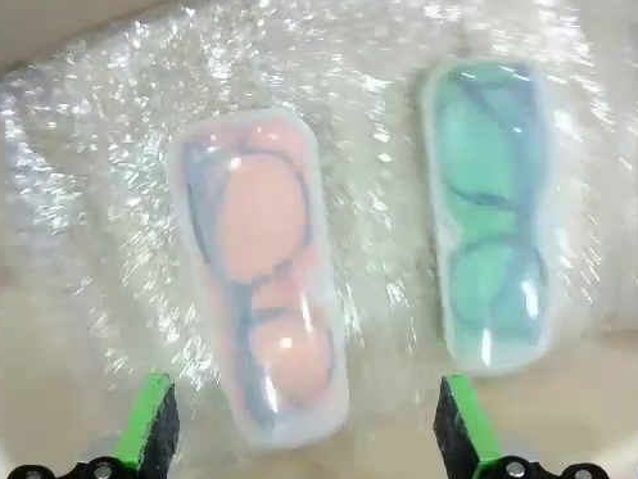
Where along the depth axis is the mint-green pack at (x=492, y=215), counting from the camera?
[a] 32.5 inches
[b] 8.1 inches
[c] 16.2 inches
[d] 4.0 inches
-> b
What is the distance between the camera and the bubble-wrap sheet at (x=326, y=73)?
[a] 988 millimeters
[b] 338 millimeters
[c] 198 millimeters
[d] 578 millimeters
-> c
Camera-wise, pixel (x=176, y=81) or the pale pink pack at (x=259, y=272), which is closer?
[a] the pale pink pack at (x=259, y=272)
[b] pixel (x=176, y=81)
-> b
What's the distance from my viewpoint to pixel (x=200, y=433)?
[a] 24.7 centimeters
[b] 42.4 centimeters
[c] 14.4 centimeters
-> a
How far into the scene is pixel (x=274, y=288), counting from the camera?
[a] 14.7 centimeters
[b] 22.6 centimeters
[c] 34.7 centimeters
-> b
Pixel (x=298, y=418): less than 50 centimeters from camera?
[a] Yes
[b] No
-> a
